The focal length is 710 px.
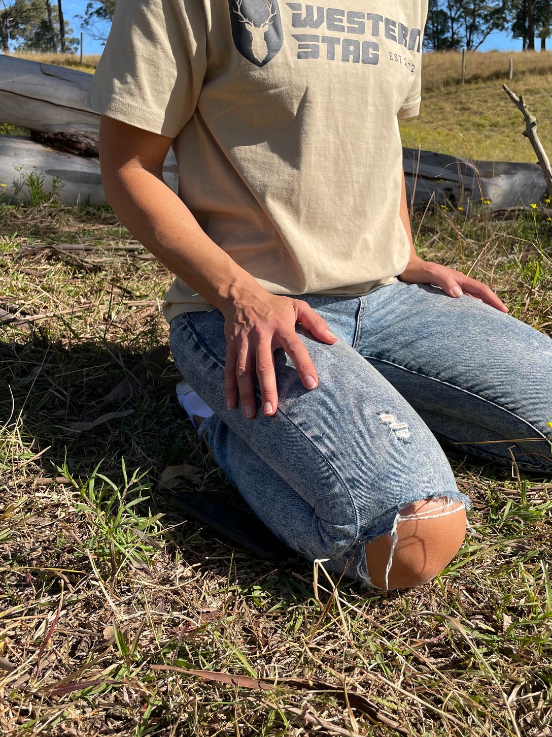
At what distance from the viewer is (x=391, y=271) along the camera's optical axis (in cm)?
194

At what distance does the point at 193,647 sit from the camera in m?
1.35

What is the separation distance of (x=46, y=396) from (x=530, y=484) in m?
1.42

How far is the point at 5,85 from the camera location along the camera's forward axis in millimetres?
4520

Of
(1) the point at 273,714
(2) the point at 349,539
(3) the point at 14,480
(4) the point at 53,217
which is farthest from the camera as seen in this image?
(4) the point at 53,217

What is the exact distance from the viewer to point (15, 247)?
11.0 feet

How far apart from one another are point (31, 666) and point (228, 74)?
4.35 ft

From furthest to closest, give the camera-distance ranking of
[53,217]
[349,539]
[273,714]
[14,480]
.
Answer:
[53,217]
[14,480]
[349,539]
[273,714]

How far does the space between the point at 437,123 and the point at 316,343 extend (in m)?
18.9

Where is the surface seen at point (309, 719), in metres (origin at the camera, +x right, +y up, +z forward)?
(0.06, -0.59, 1.20)

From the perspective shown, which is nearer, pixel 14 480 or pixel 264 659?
pixel 264 659

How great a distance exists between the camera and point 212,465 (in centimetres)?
196

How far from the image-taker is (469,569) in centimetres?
161

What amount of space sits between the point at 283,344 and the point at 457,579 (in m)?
0.66

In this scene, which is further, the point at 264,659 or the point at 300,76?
the point at 300,76

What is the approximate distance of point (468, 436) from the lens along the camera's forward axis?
78.8 inches

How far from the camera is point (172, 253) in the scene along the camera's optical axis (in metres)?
1.64

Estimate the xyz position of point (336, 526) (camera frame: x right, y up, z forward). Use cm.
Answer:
(13, -33, 148)

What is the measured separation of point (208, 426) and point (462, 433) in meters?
0.72

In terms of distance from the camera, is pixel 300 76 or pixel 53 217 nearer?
pixel 300 76

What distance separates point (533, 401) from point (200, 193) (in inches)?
40.2

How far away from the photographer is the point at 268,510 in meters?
1.62

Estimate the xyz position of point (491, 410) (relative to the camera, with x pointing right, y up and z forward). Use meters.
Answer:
(0.58, -0.11, 1.89)
